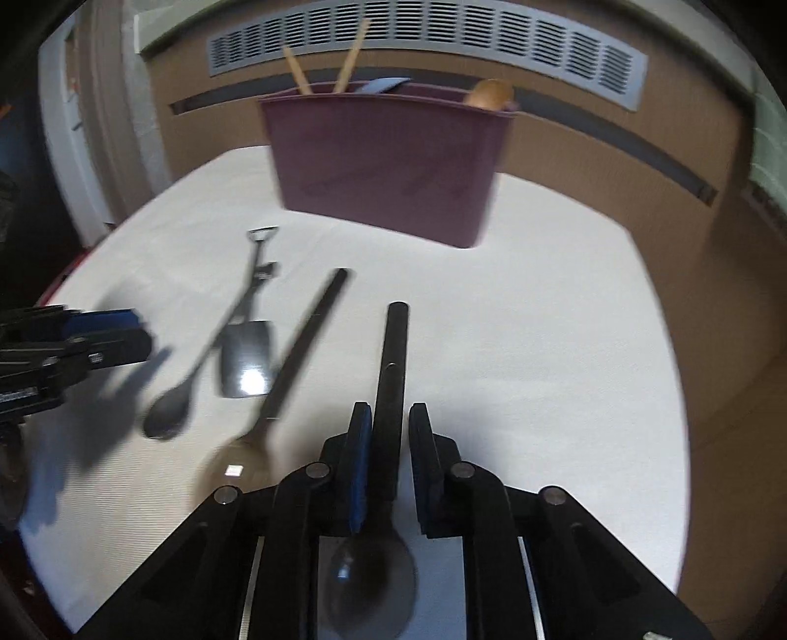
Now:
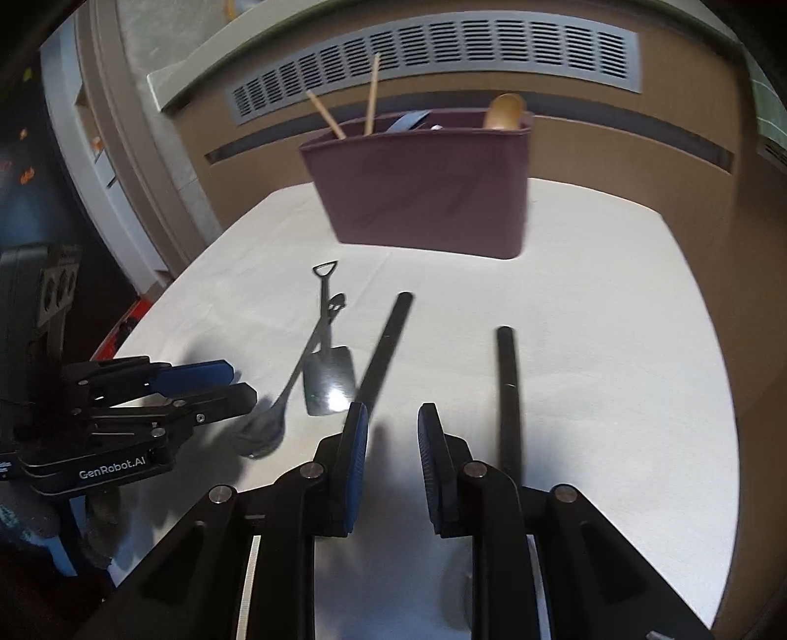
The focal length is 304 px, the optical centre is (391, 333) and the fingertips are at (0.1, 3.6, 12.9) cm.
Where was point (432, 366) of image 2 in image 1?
[361, 353]
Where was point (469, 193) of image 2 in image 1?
[433, 172]
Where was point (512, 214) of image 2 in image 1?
[476, 201]
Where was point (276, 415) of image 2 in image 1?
[182, 394]
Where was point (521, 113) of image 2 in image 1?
[505, 101]
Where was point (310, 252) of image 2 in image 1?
[252, 215]
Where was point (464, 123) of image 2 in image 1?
[442, 101]
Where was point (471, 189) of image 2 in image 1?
[437, 168]
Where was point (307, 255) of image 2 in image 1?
[248, 218]
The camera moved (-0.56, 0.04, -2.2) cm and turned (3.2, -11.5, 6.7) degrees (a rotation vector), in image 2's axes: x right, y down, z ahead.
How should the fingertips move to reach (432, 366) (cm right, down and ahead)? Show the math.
In image 1: (361, 353)
Lens distortion: small
With the camera's turn undone = (361, 353) rotated by (-3.2, 11.5, -6.7) degrees = (426, 370)
Shift in x = 426 - 432 = -6 px, too small to triangulate
Estimated depth ≈ 17.3 cm
Right of the camera = (x - centre x) × depth / focal length = (432 - 391) × 17.3 / 304 = 2.3 cm
Down from the camera = (y - centre y) × depth / focal length = (366 - 333) × 17.3 / 304 = 1.9 cm
From the fingertips = (right, down, depth) - fingertips = (2.3, 1.9, 17.3) - (0.1, 3.6, 12.9) = (2.2, -1.7, 4.4) cm
If I closed now, would that point be between the fingertips? no
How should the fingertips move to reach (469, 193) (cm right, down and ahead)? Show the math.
In image 1: (433, 172)
Lens distortion: too large to triangulate
Estimated depth ≈ 19.2 cm
Right of the camera ≈ 5.4 cm
Down from the camera ≈ -9.8 cm
From the fingertips = (right, down, depth) - fingertips = (5.4, -9.8, 19.2) - (0.1, 3.6, 12.9) = (5.3, -13.4, 6.3) cm
If I closed now, would that point be between the fingertips? no
